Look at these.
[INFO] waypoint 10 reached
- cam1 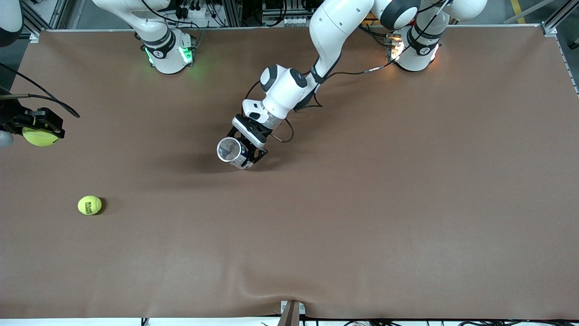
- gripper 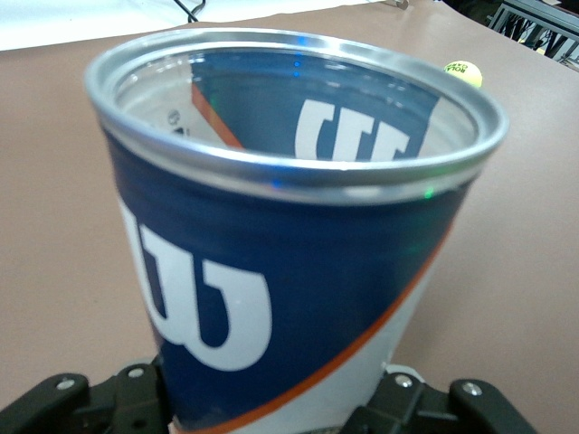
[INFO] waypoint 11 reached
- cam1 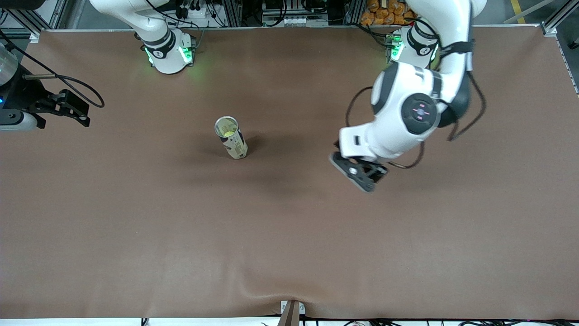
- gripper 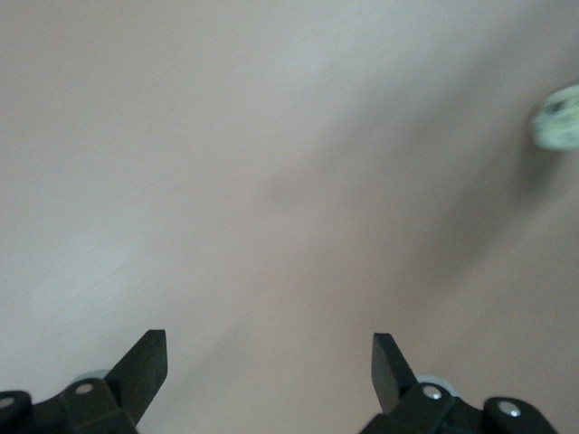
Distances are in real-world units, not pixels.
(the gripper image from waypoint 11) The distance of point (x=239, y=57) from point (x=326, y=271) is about 264 mm.
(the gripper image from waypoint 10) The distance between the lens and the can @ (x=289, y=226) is 66 mm.
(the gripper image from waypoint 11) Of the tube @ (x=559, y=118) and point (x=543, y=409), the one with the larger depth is point (x=543, y=409).
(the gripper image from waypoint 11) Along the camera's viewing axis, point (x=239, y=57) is 381 mm out.
